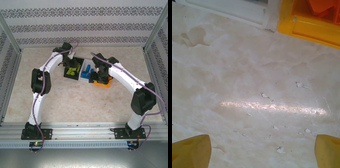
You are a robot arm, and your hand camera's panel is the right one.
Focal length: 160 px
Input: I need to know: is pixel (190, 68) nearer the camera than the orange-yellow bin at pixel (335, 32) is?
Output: No.
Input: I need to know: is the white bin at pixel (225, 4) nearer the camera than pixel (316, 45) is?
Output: Yes.
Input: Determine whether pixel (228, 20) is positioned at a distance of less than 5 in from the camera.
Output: No.
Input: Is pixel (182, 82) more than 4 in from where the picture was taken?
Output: Yes.
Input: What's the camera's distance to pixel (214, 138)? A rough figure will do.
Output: 29 cm.
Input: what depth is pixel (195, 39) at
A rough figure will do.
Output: 23 cm.
